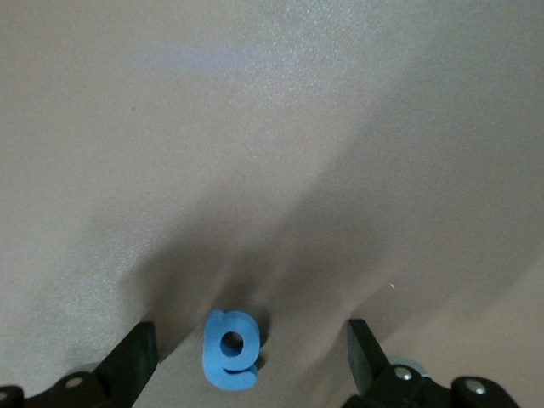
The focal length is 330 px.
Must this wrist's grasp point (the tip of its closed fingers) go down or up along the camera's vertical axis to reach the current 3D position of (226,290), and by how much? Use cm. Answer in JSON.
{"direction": "up", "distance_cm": 2.3}

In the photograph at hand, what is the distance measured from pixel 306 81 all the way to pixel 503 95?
82mm

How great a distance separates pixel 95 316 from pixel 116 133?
80 mm

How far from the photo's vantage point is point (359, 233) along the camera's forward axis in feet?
0.463

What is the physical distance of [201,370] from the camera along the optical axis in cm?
14.8

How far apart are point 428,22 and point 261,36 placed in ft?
0.220

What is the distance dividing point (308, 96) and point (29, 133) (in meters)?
0.115

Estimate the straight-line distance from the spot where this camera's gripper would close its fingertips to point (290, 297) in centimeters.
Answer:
3.3

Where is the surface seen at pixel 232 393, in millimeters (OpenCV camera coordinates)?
(-19, 87, 150)

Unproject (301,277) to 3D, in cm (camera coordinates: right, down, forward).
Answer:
(1.2, 3.1, 14.3)

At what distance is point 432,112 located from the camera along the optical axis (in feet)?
0.442

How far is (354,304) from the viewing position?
0.478 feet

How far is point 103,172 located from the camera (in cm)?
13.6

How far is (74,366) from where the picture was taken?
147 mm

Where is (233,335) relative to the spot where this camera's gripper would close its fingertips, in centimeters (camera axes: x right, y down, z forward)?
(-0.7, -0.3, -2.0)

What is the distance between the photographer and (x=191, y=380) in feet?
0.488

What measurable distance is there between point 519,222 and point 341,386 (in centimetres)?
10.8

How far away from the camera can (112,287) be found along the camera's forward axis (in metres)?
0.142

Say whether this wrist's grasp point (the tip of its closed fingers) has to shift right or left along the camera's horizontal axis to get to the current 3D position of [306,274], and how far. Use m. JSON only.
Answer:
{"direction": "right", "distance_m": 0.025}

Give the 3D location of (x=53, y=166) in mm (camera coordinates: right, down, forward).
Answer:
(-91, -16, 135)

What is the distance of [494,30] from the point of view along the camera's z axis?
131 mm

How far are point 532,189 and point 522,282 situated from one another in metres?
0.042
